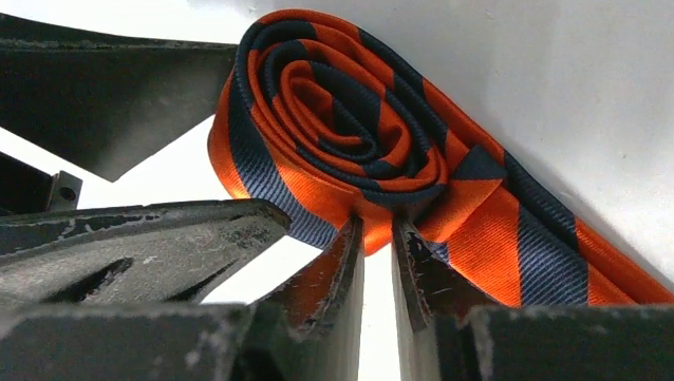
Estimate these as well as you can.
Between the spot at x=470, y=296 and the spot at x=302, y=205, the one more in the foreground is the spot at x=470, y=296.
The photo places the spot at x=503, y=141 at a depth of 12.9 cm.
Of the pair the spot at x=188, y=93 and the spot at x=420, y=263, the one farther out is the spot at x=188, y=93.
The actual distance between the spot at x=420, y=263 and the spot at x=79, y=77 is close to 11.9 cm.
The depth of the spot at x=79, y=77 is 14.6 cm.
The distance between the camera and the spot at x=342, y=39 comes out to 14.2 cm.
